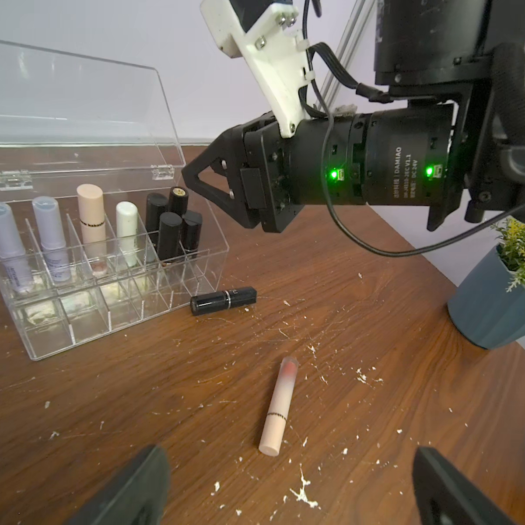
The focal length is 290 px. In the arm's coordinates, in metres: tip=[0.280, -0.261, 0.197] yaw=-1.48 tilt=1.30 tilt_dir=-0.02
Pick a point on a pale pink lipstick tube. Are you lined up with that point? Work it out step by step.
Pale pink lipstick tube: pixel (278, 410)
Where the gripper would land, going straight down: below the picture
Offset right in the picture ~ 0.052 m
Offset up in the picture ~ 0.090 m
Picture right, in the arm's axes = (cos(yaw), sin(yaw)) = (cos(-1.48), sin(-1.48)) = (0.091, -0.996)
Picture up, in the arm's axes = (-sin(yaw), cos(yaw)) = (0.996, 0.091)
Move = offset right * picture right + offset up * picture up = 0.052 * (0.091, -0.996) + 0.090 * (0.996, 0.091) = (0.094, -0.044) m
Target = tip + move = (0.280, -0.261) + (0.094, -0.044) = (0.374, -0.305) m
Distance to move = sqrt(0.094**2 + (-0.044)**2) = 0.104 m
Lined up (within 0.02 m)? 0.104 >= 0.02, so no
